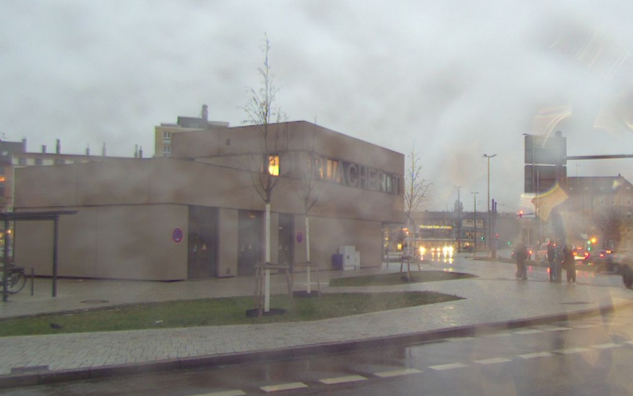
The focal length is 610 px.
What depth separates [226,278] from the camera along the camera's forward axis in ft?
77.7

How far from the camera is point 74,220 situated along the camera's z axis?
86.7 ft

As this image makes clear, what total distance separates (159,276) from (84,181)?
17.6 feet

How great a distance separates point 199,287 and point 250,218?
8.18 metres

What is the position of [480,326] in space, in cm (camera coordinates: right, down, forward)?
(284, 214, 1016)

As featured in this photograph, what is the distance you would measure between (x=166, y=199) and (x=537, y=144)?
50.3 ft

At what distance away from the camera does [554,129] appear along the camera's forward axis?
2495 cm

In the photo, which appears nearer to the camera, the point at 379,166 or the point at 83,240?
the point at 83,240

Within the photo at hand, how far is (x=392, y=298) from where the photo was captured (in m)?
16.2

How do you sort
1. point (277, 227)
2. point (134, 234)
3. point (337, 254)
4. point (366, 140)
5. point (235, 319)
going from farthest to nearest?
point (366, 140) → point (337, 254) → point (277, 227) → point (134, 234) → point (235, 319)

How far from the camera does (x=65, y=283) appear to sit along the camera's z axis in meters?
21.8

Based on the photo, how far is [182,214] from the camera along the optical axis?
24.5 m

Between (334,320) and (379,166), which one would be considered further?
(379,166)

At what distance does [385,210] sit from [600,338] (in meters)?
31.9

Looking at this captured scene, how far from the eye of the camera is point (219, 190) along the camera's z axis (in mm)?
26451

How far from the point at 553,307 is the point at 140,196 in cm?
1680

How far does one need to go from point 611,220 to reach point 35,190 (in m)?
65.0

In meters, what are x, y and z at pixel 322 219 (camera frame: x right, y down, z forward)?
(0.41, 1.13, 33.33)

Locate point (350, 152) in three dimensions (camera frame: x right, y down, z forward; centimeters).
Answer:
(211, -256, 3631)

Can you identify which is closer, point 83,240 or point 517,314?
point 517,314

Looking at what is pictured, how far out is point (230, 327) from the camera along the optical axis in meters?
10.3

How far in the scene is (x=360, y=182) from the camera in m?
37.4

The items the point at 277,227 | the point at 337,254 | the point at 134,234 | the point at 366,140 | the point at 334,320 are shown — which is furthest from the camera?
the point at 366,140
